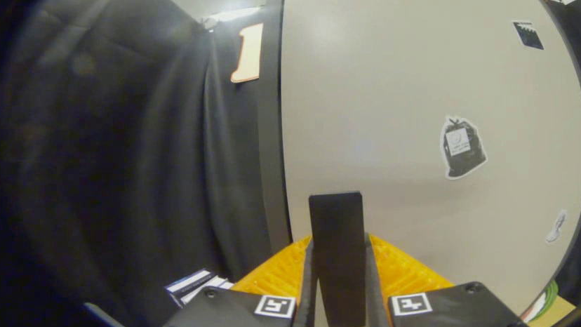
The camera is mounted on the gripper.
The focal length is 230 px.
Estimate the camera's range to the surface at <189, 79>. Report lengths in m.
The depth of the surface at <189, 79> is 0.814m.
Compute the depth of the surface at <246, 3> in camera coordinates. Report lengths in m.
The distance from the camera to the surface at <246, 3> is 0.967m.
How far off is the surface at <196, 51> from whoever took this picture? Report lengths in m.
The camera sees the surface at <196, 51> at a depth of 0.831m.
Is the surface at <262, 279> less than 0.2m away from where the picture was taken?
yes
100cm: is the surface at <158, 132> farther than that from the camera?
no
